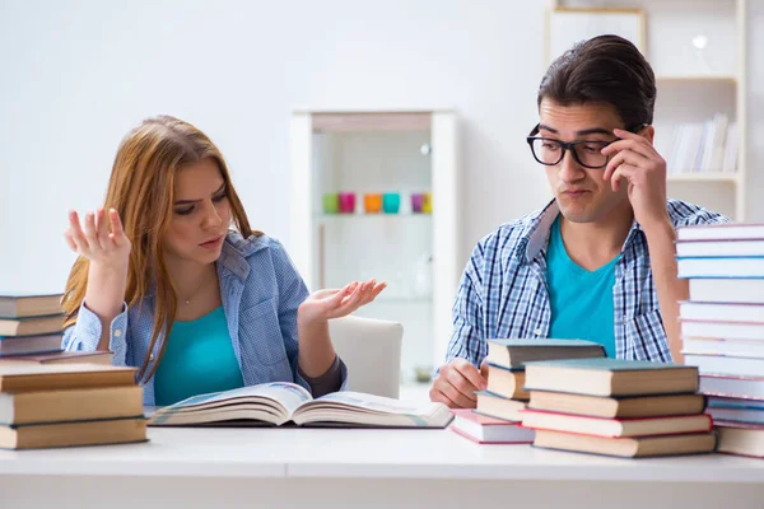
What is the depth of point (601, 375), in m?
2.127
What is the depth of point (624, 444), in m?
2.119
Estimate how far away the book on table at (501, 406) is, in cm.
226.2
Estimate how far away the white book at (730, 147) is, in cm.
562.0
